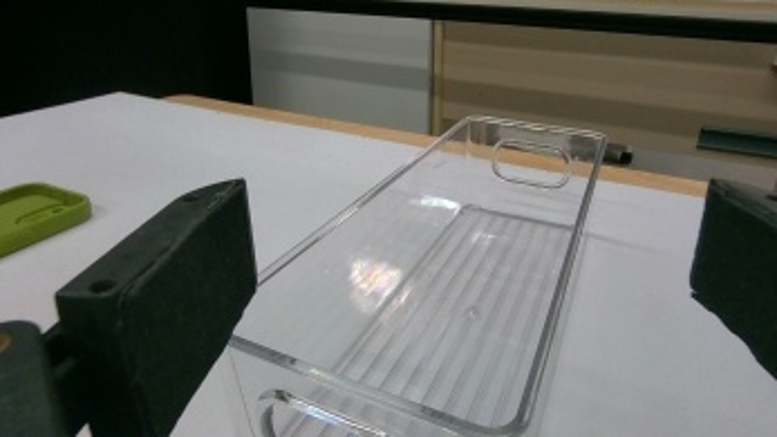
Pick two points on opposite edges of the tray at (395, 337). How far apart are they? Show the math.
True size ≈ 10.0 cm
Edge pixels: (289, 253), (562, 313)
Size in pixels = √((562 - 289)² + (313 - 253)²) = 280 px
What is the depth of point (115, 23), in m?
1.411
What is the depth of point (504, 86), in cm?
153.4
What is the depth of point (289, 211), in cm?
36.7
